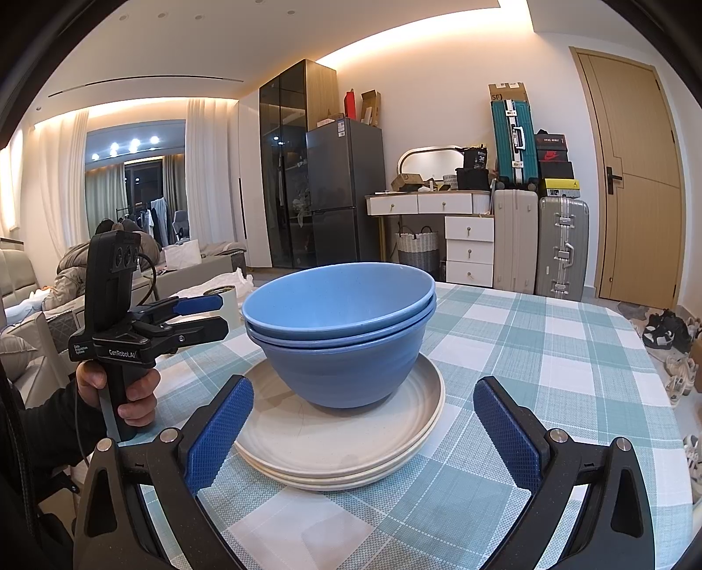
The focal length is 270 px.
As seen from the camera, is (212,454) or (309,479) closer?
(212,454)

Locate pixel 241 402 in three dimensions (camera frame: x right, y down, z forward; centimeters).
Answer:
(-4.8, 3.9, 9.4)

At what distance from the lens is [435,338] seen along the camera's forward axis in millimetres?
419

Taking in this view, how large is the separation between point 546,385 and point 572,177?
189.7cm

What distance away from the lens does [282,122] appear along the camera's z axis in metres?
2.49

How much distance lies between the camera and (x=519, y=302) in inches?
20.71

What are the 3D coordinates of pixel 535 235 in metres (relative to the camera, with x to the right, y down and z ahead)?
(1.155, -0.460, 1.508)

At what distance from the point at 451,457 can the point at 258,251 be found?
3591 mm

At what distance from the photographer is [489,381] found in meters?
0.10

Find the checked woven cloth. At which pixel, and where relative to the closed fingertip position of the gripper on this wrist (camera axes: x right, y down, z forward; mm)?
(526,373), offset (211, 54, 167)

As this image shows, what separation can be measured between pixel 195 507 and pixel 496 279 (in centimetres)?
202.9

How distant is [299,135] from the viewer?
2437mm

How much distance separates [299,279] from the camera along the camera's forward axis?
1.030ft

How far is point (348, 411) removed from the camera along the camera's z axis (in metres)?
0.25

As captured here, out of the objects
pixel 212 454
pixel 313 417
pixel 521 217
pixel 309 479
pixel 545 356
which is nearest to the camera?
pixel 212 454

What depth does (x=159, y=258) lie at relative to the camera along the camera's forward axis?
178.0 cm

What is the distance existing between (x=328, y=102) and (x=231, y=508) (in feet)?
10.70

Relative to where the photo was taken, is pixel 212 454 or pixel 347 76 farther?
pixel 347 76
